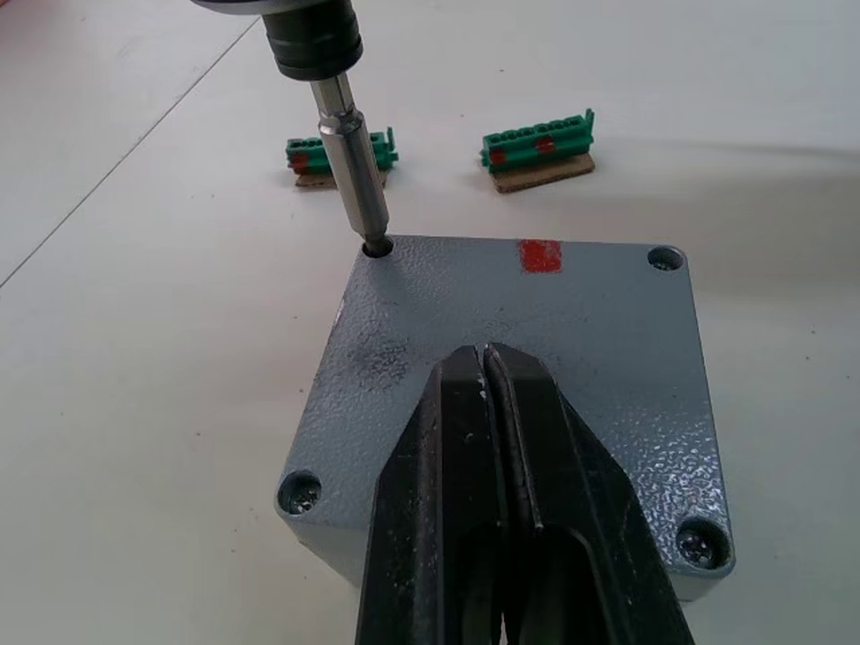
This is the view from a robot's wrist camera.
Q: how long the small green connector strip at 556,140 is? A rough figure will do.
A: It's about 5 centimeters long.
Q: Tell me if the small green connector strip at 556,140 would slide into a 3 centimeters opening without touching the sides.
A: Yep
